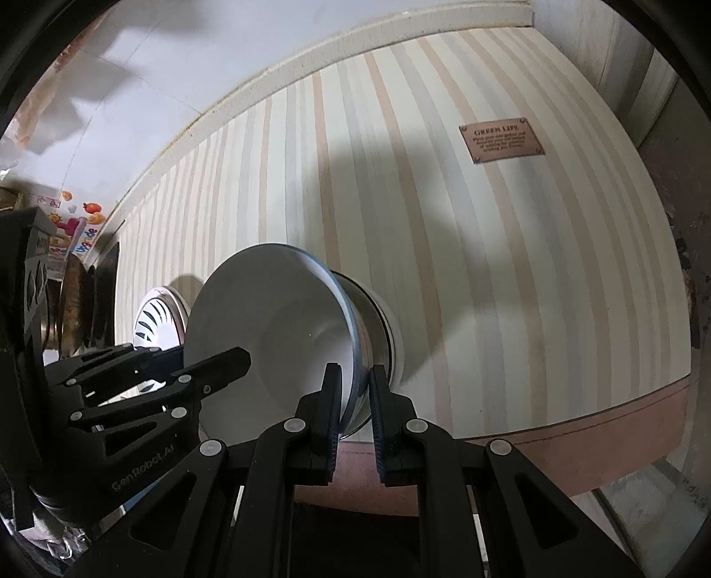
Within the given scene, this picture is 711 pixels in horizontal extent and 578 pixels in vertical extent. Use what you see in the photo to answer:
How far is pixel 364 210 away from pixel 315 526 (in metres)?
0.342

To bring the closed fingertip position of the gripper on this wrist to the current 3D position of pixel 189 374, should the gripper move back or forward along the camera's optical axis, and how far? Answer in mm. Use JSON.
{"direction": "back", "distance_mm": 20}

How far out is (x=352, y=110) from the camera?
26.4 centimetres

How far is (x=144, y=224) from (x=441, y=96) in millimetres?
584

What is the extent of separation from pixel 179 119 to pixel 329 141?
30.8 cm

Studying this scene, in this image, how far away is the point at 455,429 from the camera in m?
0.199

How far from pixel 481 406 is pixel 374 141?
26.8 cm

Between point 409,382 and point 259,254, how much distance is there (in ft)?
0.508

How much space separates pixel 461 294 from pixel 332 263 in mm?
118

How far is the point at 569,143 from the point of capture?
17.2 centimetres

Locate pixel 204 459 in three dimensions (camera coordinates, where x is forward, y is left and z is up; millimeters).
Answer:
(57, 40, -42)

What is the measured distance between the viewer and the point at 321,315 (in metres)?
0.165

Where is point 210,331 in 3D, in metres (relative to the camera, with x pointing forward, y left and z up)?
(0.146, 0.086, -0.017)

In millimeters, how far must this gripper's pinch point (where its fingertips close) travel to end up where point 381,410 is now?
46

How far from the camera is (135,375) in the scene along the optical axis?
0.389 ft

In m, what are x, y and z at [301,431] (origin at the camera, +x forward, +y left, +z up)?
(0.072, 0.016, -0.037)

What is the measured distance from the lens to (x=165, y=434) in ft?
0.227

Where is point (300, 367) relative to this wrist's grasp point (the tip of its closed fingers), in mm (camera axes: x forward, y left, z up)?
(38, 36, -4)

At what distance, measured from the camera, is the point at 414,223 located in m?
0.228

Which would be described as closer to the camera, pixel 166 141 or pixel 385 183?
pixel 385 183

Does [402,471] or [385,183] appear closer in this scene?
[402,471]

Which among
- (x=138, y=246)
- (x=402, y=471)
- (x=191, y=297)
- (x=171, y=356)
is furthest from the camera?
(x=138, y=246)

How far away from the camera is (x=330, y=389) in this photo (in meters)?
0.094

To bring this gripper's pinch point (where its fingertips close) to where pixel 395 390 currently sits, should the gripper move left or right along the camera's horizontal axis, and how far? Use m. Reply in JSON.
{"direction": "right", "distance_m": 0.031}

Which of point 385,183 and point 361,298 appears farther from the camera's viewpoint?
point 385,183

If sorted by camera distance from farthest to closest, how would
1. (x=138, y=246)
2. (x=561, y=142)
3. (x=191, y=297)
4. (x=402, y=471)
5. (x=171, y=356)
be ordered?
(x=138, y=246), (x=191, y=297), (x=561, y=142), (x=171, y=356), (x=402, y=471)

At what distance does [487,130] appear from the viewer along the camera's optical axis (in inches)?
8.10
